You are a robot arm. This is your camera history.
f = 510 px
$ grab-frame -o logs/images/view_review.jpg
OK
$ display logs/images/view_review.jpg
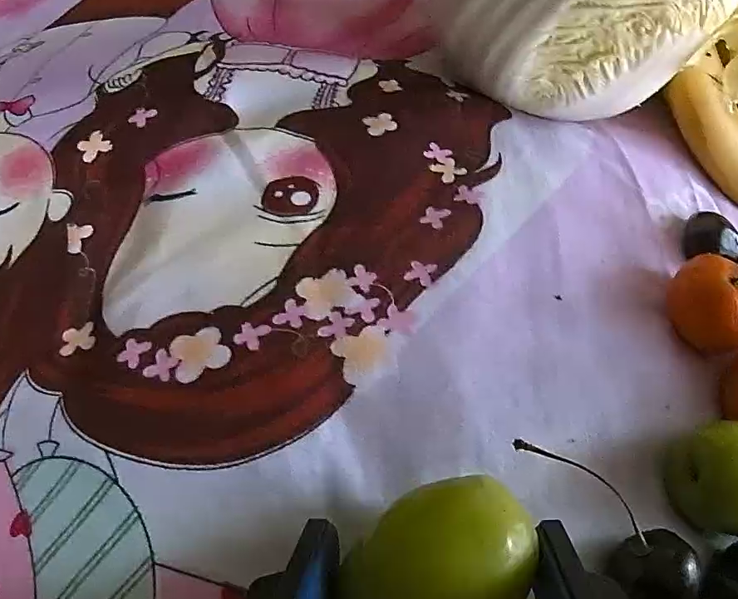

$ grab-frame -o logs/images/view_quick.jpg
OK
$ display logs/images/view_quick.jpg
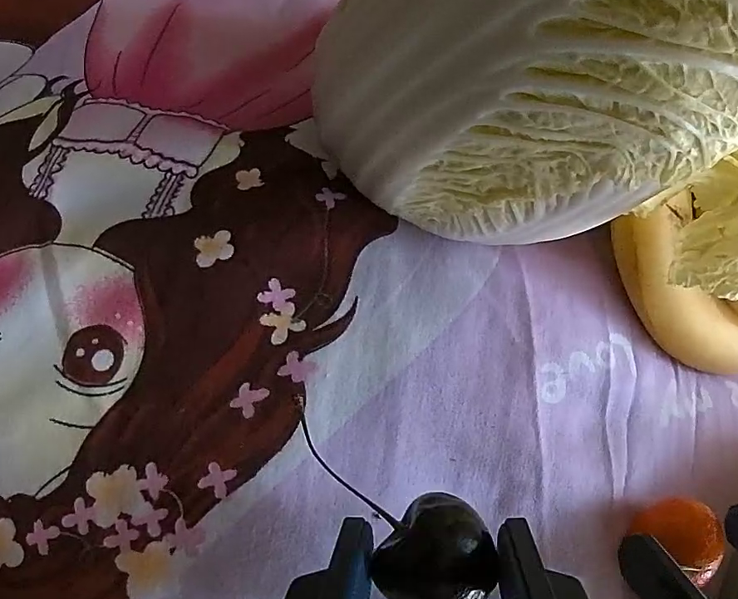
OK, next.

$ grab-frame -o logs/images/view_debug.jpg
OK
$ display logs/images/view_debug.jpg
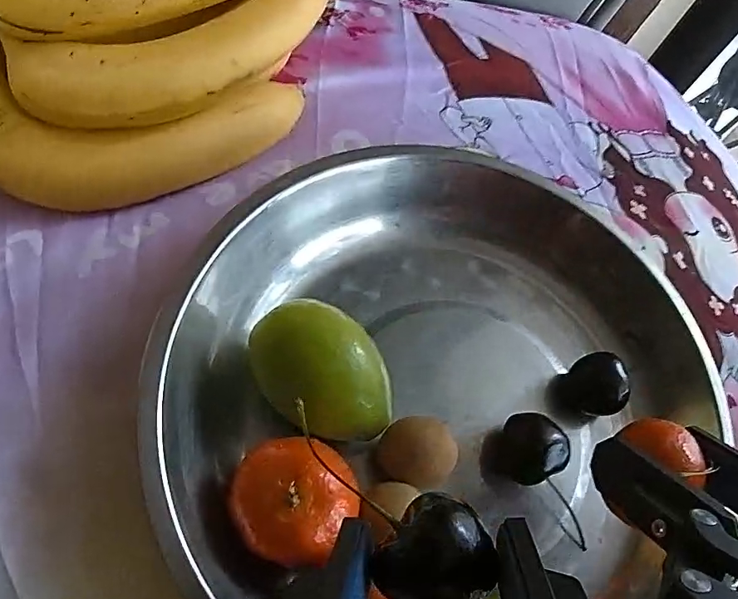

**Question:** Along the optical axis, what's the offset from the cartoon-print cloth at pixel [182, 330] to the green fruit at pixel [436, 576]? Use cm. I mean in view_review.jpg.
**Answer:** -5.8

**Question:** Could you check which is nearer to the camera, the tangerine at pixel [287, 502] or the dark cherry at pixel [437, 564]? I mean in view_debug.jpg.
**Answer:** dark cherry

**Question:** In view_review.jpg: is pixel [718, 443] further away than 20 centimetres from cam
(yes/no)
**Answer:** No

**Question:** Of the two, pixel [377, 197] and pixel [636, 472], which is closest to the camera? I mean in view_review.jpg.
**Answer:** pixel [636, 472]

